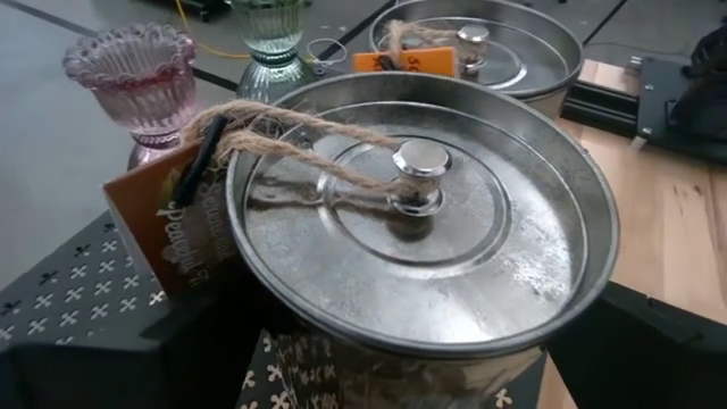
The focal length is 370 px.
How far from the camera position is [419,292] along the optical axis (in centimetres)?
7.6

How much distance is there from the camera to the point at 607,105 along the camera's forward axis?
473 mm

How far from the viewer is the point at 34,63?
2.065 metres

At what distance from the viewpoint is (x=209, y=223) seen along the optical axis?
8.9 centimetres

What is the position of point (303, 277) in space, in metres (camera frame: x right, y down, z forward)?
(-0.013, 0.014, 0.075)

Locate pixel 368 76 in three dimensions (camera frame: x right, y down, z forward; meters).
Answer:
(0.001, -0.040, 0.111)

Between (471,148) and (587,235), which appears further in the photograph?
(471,148)

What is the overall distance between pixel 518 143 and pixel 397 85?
40 millimetres

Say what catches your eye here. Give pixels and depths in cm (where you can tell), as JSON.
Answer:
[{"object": "pink glass cup", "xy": [130, 74]}, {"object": "green glass cup", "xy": [267, 33]}, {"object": "silvery tin holder", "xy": [420, 216], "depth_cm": 8.9}]

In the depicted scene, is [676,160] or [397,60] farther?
[676,160]

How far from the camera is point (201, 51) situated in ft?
7.228

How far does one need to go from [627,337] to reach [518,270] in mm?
23

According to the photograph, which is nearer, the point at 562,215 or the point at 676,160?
the point at 562,215

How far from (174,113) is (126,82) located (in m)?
0.018

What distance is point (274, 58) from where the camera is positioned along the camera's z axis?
0.168 meters

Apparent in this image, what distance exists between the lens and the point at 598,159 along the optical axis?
0.426 meters

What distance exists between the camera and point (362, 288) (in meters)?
0.076

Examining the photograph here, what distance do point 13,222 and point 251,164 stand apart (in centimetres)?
183.1
